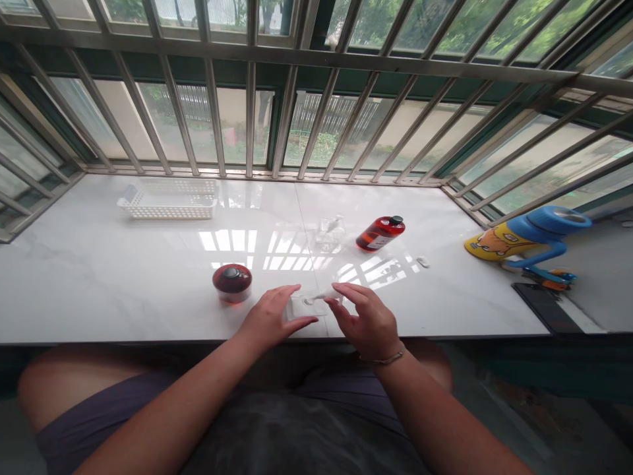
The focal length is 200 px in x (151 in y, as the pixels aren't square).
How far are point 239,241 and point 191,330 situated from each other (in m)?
0.899

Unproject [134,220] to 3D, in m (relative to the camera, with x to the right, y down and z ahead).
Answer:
(-0.539, -0.067, 0.492)

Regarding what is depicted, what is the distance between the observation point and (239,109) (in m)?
5.798

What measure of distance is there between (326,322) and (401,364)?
0.159 metres

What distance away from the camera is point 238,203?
860mm

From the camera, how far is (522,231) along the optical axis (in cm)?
63.2

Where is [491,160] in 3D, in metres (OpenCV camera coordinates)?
(0.599, -0.368, 0.910)

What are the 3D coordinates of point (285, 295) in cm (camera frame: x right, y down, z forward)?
(-6.1, 14.4, 38.5)

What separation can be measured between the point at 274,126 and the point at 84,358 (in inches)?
37.02

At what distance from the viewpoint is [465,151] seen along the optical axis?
86.8cm

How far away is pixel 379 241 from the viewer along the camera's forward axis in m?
0.582

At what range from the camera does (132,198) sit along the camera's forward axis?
1.584 feet

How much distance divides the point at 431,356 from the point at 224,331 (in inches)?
21.50

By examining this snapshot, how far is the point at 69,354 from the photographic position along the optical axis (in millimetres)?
324

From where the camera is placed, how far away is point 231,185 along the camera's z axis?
2.407 ft

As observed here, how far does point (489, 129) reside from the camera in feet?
2.632

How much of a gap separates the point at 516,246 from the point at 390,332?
0.529m
